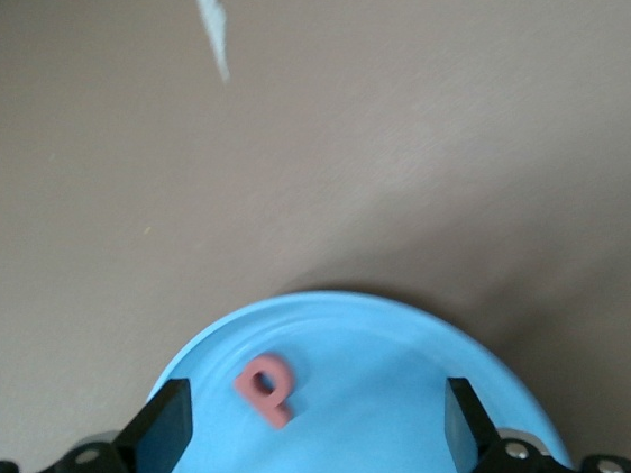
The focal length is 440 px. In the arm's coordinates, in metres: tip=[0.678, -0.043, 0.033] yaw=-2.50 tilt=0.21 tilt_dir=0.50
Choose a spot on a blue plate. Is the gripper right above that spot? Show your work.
Blue plate: pixel (372, 358)
Going straight down, the gripper lands at: (339, 355)
Error right in the picture ~ 0.014 m
Error up in the picture ~ -0.001 m
Picture right, in the arm's axes = (cos(yaw), sin(yaw)) = (cos(-2.50), sin(-2.50)) = (-0.801, -0.598)
Picture up, in the arm's axes = (-sin(yaw), cos(yaw)) = (0.598, -0.801)
Move = error right * picture right + error up * picture up = 0.014 * (-0.801, -0.598) + (-0.001) * (0.598, -0.801) = (-0.012, -0.008) m
Goal = tip + move = (0.678, -0.043) + (-0.012, -0.008) = (0.666, -0.051) m
Length of the move = sqrt((-0.012)**2 + (-0.008)**2) = 0.014 m
Lined up (within 0.02 m)? 0.014 < 0.02, so yes
